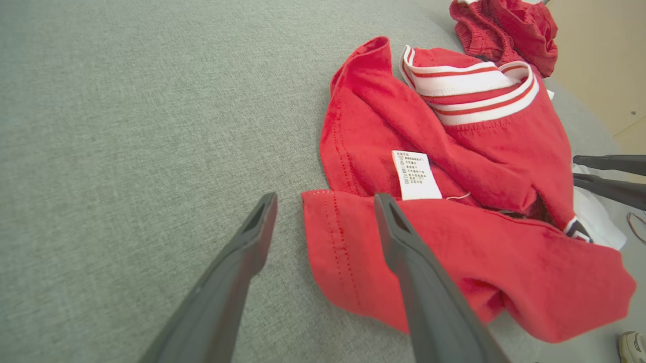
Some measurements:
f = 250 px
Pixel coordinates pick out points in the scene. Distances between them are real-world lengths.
Between point (568, 106) and point (392, 252), what's the distance? A rough figure will do.
Answer:
About 45 centimeters
What's the spatial distance between the care label located at (415, 175) and point (204, 240)? A rough figure will do.
Answer:
About 11 centimeters
Hey, which is nearer the camera, the care label located at (415, 175) or point (125, 186)?
Answer:
Point (125, 186)
Point (568, 106) — depth? A rough figure will do.
Answer:
About 34 centimeters
So how far is point (465, 227) from point (125, 186)? A rough figure will do.
Answer:
About 16 centimeters
Point (465, 227) vs point (392, 252), which is nearer the lens?
Answer:
Point (392, 252)
